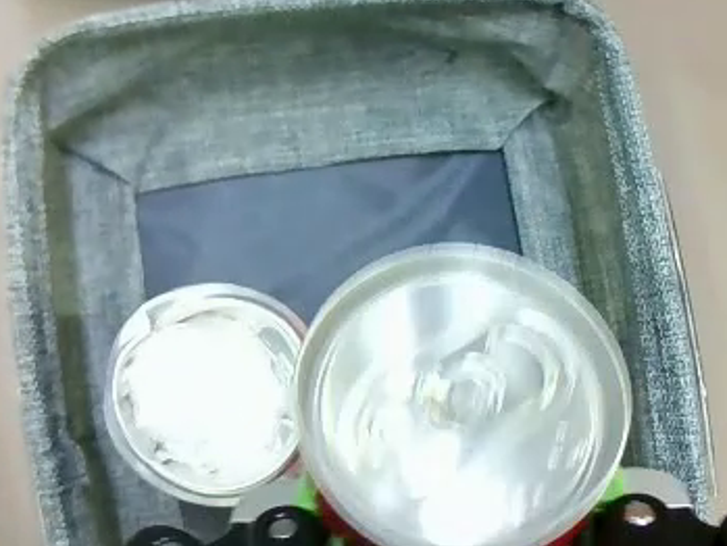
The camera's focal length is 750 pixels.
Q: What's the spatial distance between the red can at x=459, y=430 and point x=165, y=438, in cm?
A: Around 9.8 centimetres.
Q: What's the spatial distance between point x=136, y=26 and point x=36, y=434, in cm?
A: Around 13.6 centimetres.
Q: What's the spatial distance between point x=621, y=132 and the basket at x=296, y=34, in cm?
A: Around 12.8 centimetres.
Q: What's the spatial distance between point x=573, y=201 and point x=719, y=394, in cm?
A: Around 12.3 centimetres.
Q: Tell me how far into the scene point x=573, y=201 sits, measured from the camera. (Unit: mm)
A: Maybe 312 millimetres.
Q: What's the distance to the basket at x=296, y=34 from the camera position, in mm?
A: 280 millimetres, roughly.
